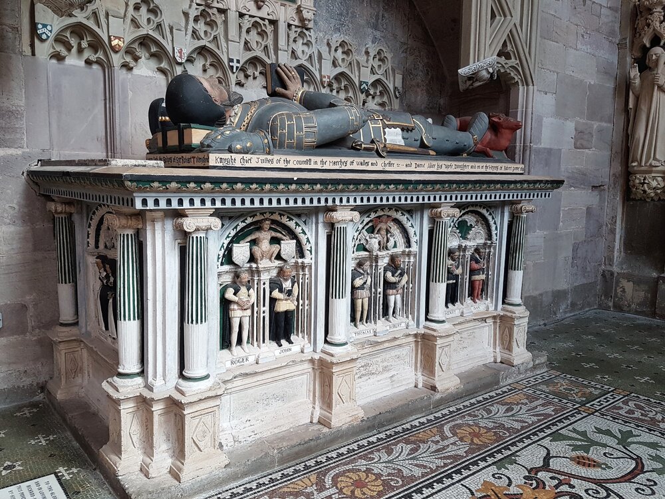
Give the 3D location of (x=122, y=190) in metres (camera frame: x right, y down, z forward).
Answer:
(-1.01, -0.28, 2.58)

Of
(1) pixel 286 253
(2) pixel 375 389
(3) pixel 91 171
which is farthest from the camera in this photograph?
(2) pixel 375 389

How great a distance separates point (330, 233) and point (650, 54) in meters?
5.63

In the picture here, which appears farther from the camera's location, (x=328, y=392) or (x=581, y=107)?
(x=581, y=107)

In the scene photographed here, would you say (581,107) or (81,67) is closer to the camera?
(81,67)

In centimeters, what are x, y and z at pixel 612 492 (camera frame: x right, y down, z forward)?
(158, 137, 304)

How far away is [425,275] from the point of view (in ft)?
13.6

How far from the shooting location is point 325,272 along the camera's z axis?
11.7 ft

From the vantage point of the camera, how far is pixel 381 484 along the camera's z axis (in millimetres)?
3057

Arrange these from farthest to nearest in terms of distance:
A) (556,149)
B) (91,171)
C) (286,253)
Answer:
1. (556,149)
2. (286,253)
3. (91,171)

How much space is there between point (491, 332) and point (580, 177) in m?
3.19

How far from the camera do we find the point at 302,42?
5012 millimetres

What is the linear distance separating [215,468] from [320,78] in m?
3.67

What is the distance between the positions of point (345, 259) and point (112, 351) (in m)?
1.61

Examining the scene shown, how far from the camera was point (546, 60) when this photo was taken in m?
6.12

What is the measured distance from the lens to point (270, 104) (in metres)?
3.39

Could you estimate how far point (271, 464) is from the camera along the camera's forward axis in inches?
125

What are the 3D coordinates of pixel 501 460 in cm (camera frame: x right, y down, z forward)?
(105, 131, 336)

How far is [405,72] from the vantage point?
605 cm

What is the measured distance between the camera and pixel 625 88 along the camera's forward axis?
716cm

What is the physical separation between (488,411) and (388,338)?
0.96 meters

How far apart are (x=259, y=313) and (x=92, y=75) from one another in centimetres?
219

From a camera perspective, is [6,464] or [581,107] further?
[581,107]
